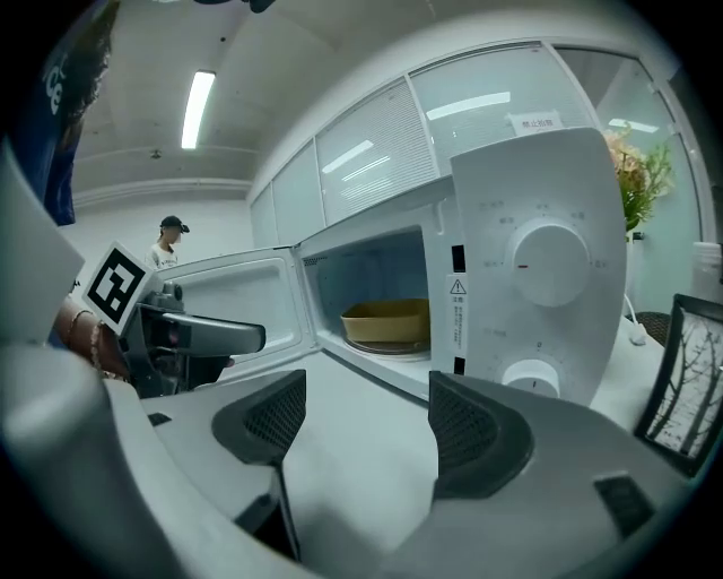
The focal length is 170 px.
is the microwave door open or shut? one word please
open
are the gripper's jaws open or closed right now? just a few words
the gripper is open
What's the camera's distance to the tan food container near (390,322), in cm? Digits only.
27.4
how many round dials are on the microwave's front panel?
there are two dials on the panel.
